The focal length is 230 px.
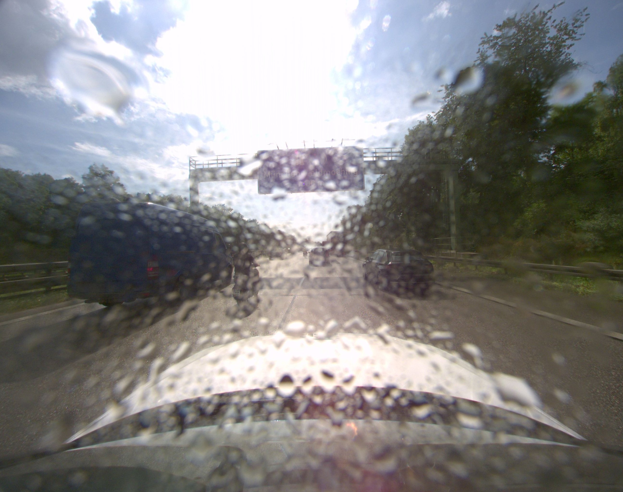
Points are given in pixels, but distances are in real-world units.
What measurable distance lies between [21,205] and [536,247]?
76.0 metres

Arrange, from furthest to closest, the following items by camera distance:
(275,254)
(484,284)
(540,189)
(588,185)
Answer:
(275,254), (540,189), (588,185), (484,284)

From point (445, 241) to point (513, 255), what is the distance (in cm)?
902

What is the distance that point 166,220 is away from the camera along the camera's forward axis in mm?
5902

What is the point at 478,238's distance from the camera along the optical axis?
1828cm

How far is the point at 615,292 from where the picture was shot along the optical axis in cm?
638

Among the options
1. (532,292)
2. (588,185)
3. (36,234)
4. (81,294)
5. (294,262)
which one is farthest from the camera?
(36,234)

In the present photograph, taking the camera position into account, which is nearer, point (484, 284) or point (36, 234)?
point (484, 284)

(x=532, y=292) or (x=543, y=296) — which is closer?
(x=543, y=296)

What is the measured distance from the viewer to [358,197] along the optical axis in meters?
17.7

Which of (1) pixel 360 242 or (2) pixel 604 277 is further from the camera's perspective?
(1) pixel 360 242

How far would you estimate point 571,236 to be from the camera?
11617 mm

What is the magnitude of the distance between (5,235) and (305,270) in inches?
2386

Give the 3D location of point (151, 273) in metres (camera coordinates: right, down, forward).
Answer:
(-3.63, 0.63, 5.14)

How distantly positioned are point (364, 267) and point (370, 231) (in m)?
46.8

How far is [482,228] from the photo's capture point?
18.3 metres

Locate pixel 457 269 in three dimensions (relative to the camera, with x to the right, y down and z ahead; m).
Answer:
(8.28, 1.45, 13.66)

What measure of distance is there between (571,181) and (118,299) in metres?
21.6

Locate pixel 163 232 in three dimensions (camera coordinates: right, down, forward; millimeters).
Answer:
(-3727, -281, 5688)

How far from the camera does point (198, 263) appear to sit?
7234 mm

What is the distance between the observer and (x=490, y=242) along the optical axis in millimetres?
16869

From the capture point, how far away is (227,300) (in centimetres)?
532

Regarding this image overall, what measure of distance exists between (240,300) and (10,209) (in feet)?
237
